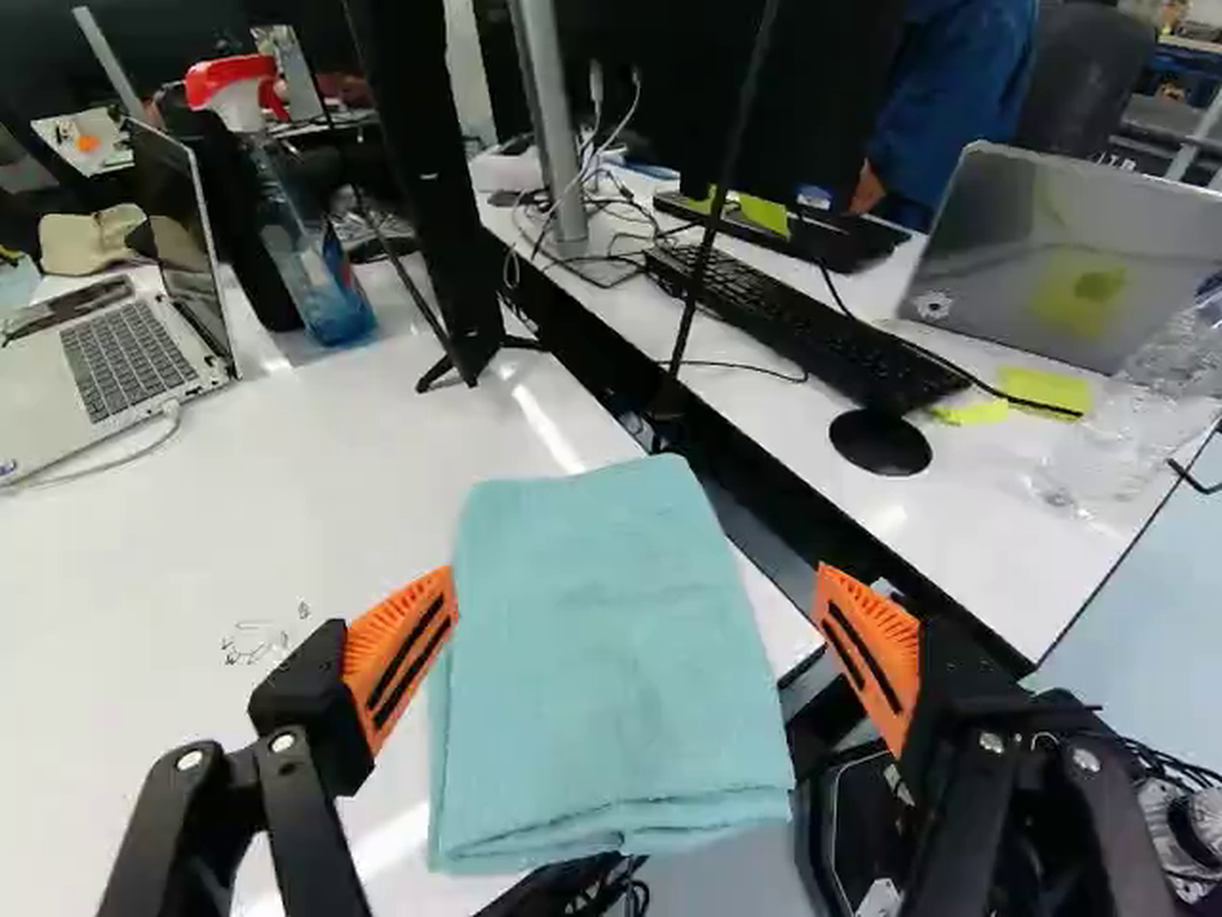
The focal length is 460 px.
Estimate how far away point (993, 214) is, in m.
0.43
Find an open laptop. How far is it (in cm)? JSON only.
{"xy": [119, 354], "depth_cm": 52.1}
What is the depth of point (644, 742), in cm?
25.6
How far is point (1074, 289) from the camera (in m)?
0.45
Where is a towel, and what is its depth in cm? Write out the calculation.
Location: (608, 574)
Edge pixels: (569, 476), (614, 849)
Span in the image = sqrt((614 - 569)**2 + (849 - 476)**2) = 376 px
Actual span ~ 24.4 cm
Distance = focal length * actual span / span in the image = 460 * 24.4 / 376 = 29.9 cm
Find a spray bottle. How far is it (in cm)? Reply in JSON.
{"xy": [316, 268], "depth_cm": 49.9}
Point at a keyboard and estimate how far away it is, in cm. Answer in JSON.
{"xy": [802, 329], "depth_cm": 51.5}
